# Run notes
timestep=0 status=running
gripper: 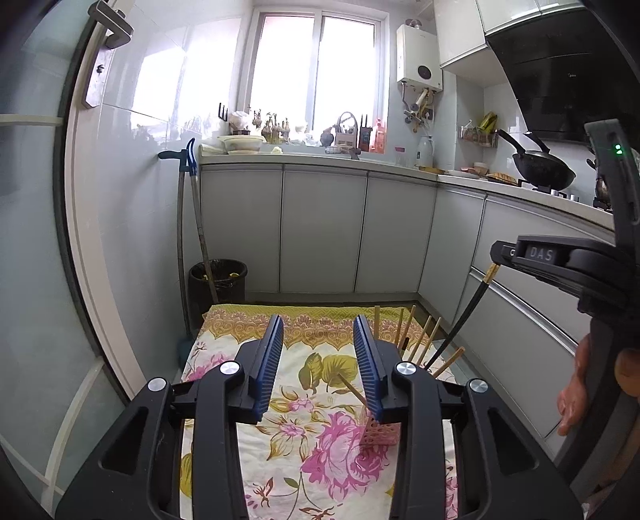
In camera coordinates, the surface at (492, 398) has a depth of 5.4 centimeters.
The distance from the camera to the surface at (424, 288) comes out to 133.0 centimeters.
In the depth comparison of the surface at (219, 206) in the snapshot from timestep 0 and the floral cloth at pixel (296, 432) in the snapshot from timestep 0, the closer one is the floral cloth at pixel (296, 432) in the snapshot from timestep 0.
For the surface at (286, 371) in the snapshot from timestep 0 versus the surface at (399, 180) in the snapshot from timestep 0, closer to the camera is the surface at (286, 371) in the snapshot from timestep 0.
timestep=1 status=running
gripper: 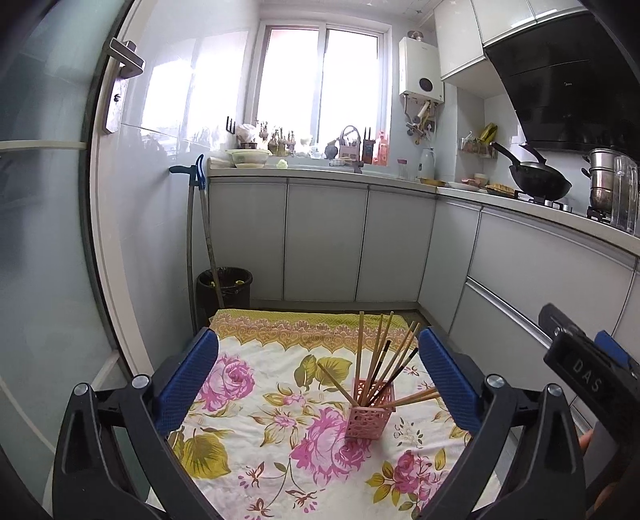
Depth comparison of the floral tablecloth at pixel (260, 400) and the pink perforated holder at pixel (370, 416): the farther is the floral tablecloth.
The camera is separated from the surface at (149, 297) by 62.5 centimeters.
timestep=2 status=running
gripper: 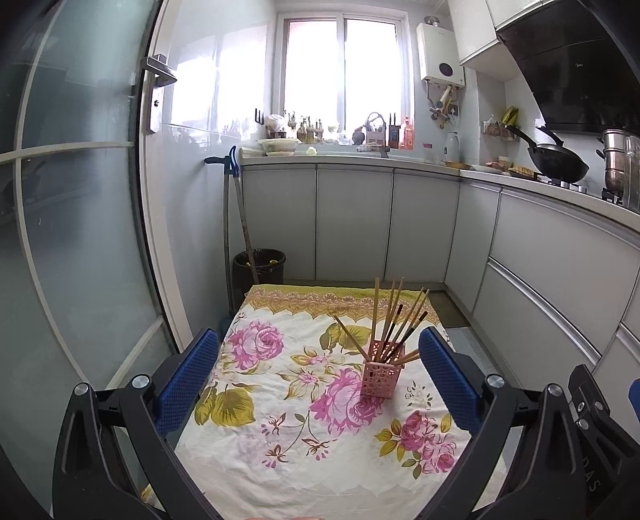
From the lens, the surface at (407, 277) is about 142.1 centimeters away.
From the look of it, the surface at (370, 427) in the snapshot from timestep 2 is 37.3 centimeters from the camera.
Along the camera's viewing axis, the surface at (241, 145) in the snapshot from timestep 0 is 120.5 centimeters out.
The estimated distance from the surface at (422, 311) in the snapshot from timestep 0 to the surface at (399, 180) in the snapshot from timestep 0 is 75.8 centimeters.
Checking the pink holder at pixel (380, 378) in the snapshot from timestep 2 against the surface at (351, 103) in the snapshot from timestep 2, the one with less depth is the pink holder at pixel (380, 378) in the snapshot from timestep 2.
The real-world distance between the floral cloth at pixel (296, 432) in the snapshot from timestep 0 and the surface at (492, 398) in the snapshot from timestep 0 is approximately 39.9 centimeters.
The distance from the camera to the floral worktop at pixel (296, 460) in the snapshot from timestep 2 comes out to 30.8 centimeters.
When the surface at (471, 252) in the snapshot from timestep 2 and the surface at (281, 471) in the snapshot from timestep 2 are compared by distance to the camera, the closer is the surface at (281, 471) in the snapshot from timestep 2.
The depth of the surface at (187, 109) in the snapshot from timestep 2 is 61.1 centimeters.
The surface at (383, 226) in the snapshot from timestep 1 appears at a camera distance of 125.8 centimeters.
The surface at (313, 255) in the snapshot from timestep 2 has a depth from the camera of 138.3 centimeters.
